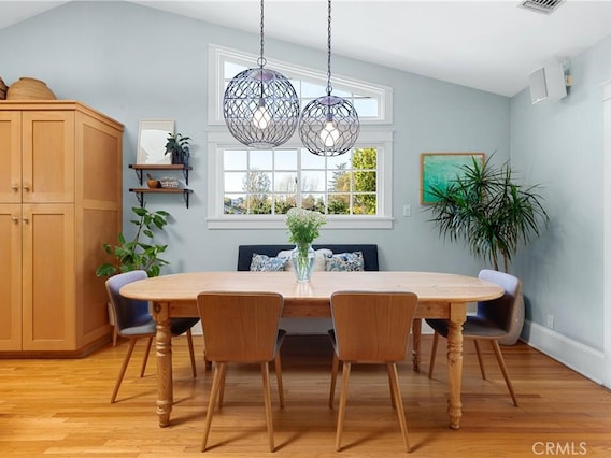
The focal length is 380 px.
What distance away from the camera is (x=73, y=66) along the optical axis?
12.6ft

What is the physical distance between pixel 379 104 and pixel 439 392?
283cm

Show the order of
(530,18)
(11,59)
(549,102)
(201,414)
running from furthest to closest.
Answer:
(11,59) > (549,102) > (530,18) > (201,414)

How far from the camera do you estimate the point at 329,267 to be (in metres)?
3.54

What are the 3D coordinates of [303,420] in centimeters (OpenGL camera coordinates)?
(-1, -109, -214)

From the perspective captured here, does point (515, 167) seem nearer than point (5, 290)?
No

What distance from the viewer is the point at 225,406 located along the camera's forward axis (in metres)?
2.31

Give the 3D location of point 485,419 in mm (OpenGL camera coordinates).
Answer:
(1020, -1082, -2166)

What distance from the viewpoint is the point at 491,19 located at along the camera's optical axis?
276 centimetres

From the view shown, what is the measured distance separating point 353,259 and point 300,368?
3.99 ft

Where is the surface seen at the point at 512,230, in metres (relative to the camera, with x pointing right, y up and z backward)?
(1.81, -0.01, -3.35)

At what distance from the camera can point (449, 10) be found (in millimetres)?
2777

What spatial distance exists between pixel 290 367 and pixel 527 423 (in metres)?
1.57

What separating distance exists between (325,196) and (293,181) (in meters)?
0.38

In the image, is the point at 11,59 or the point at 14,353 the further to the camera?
the point at 11,59

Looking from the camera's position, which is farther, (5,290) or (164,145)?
(164,145)

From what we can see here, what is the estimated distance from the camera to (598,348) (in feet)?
8.92

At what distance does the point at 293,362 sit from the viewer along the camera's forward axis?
3.02 meters

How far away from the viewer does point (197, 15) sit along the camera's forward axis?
3.83 meters

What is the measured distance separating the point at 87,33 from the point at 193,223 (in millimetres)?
2208

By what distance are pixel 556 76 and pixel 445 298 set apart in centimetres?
221

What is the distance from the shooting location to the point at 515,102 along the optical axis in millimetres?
3826

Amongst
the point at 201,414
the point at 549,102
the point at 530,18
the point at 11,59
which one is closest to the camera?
the point at 201,414
